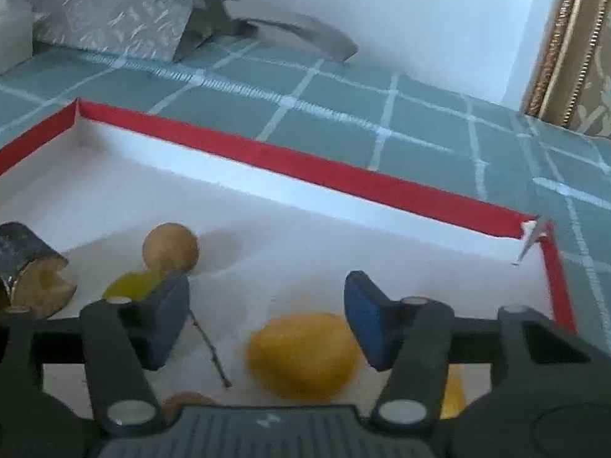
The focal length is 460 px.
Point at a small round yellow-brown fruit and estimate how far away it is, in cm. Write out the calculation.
Pixel: (172, 245)
Edge pixels: (142, 251), (198, 244)
Span in pixels = sqrt((198 - 142)^2 + (251 - 244)^2) = 56 px
Actual span: about 2.7 cm
Depth = focal length * actual span / span in pixels = 460 * 2.7 / 56 = 22.2 cm
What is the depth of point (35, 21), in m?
0.438
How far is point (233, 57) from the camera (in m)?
0.510
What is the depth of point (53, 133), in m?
0.285
